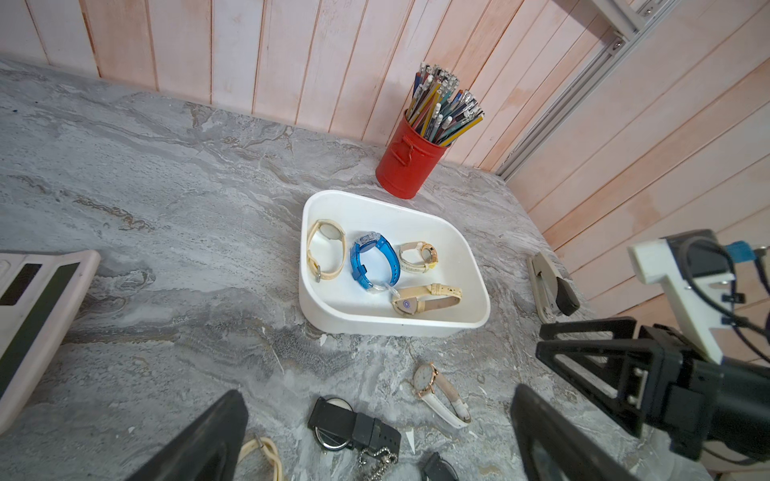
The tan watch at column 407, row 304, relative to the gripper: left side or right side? Right
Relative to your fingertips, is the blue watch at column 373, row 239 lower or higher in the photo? Higher
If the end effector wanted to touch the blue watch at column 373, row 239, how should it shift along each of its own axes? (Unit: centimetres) 0.7 cm to the left, then 6.6 cm down, then 26.0 cm forward
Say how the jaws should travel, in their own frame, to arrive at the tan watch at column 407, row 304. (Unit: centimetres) 3.8 cm to the right, then 13.2 cm down, then 21.5 cm forward
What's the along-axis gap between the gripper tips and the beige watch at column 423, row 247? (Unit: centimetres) About 30.3 cm
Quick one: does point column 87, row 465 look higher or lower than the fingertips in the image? Lower
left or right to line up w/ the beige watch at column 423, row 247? Right
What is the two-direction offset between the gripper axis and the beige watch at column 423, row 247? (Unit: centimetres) 6.9 cm to the right, then 10.0 cm down
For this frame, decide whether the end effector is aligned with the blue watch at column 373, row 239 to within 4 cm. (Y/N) N
